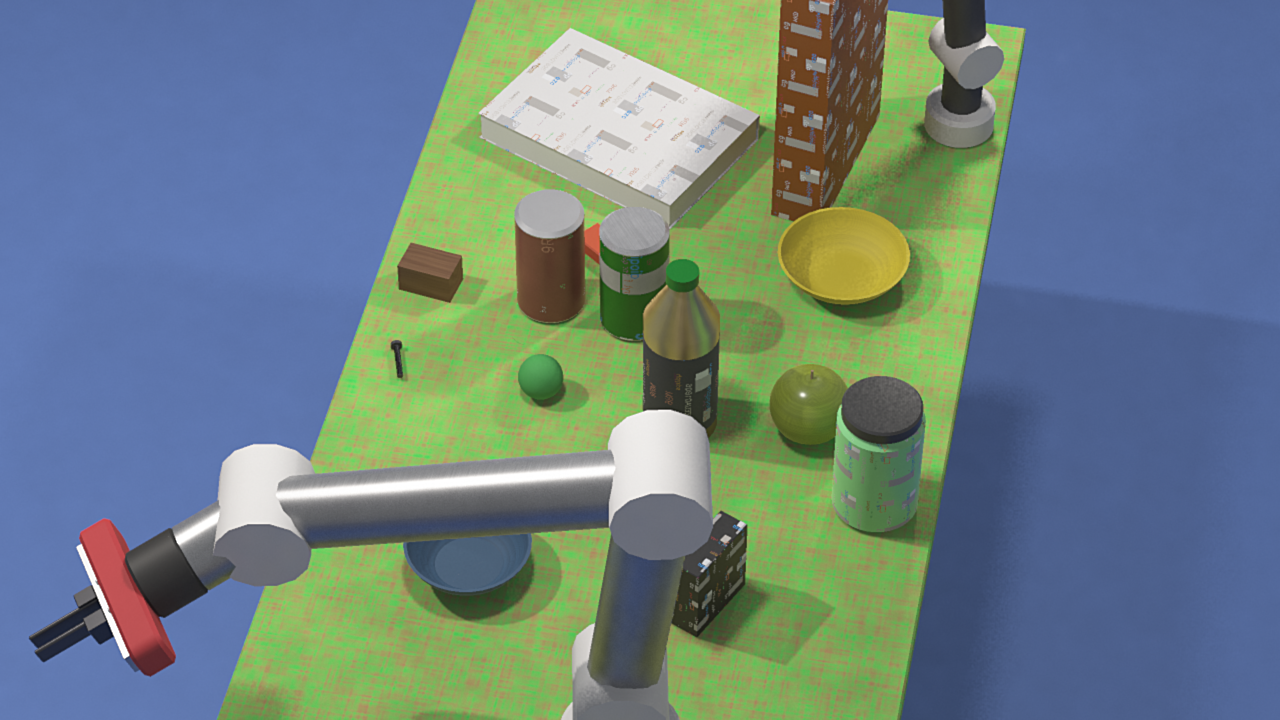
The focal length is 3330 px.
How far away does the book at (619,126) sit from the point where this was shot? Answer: It's 3.34 meters away.
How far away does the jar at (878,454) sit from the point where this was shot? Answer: It's 2.94 meters away.
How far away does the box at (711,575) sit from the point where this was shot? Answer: It's 2.90 meters away.
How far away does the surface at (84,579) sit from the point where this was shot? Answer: It's 3.83 meters away.
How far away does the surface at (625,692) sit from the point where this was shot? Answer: It's 2.73 meters away.
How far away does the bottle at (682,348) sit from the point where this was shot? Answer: It's 2.99 meters away.
